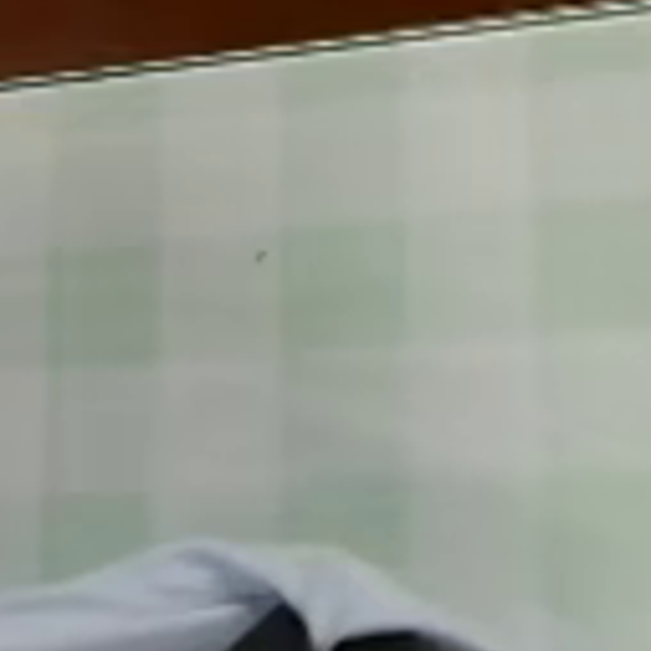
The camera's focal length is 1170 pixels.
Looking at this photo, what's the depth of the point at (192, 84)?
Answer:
Approximately 39.4 centimeters
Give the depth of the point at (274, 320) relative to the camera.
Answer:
Approximately 37.2 centimeters
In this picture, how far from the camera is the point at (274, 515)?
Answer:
Approximately 35.5 centimeters
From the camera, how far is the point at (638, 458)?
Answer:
Approximately 34.1 centimeters
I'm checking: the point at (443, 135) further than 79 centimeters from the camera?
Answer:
No
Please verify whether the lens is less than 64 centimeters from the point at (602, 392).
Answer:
Yes
